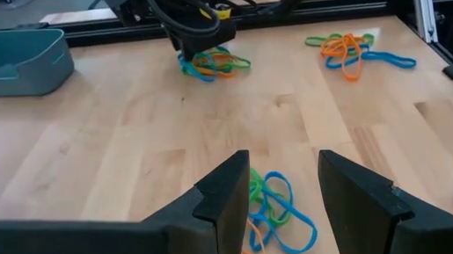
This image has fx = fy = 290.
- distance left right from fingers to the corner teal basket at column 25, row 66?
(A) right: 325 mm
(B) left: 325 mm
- (B) left: 325 mm
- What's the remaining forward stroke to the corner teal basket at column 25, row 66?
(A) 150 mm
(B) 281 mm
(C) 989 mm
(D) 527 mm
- (B) 281 mm
